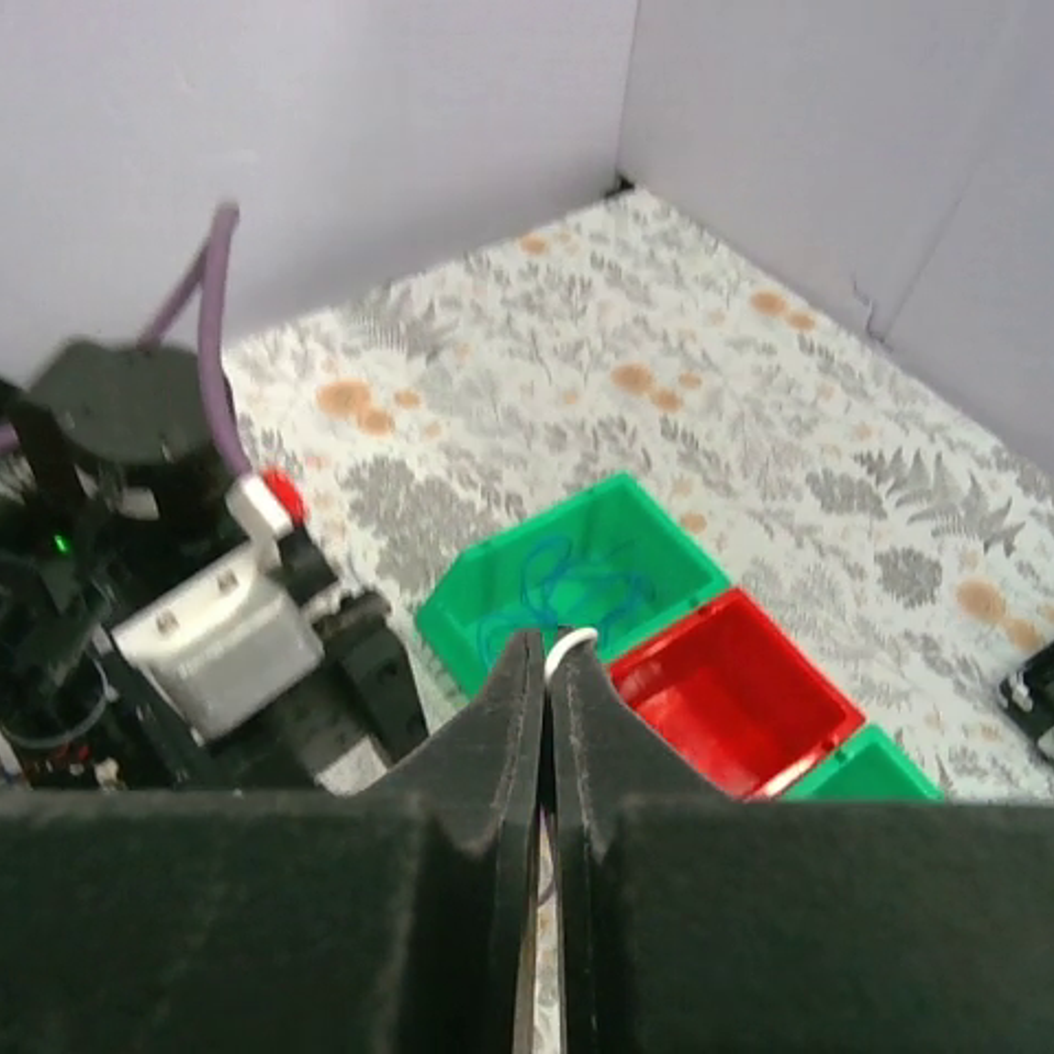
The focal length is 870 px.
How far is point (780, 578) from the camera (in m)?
0.684
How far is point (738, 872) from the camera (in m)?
0.032
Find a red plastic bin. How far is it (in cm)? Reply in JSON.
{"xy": [721, 681], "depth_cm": 61.2}
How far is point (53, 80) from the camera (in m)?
0.605
